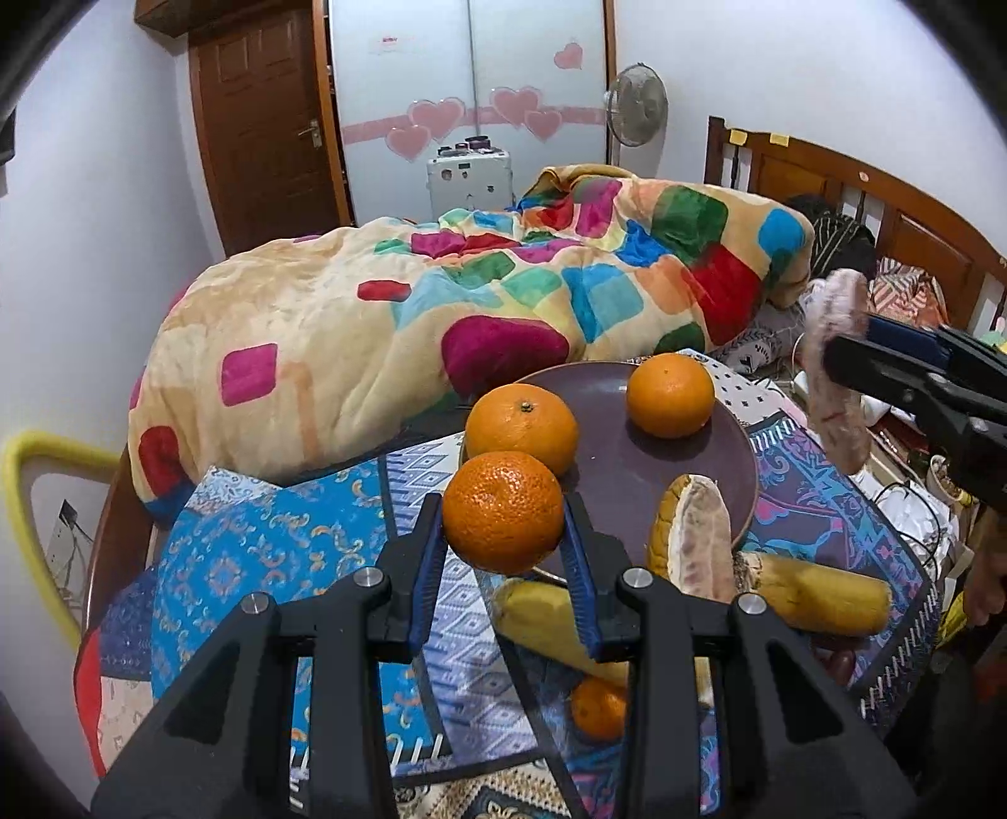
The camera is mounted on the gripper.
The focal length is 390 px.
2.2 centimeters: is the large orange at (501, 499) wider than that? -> yes
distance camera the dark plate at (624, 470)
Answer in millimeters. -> 246
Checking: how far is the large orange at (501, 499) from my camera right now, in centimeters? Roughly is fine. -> 10
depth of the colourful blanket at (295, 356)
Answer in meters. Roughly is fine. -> 0.44
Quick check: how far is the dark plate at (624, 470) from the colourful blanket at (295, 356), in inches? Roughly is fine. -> 16
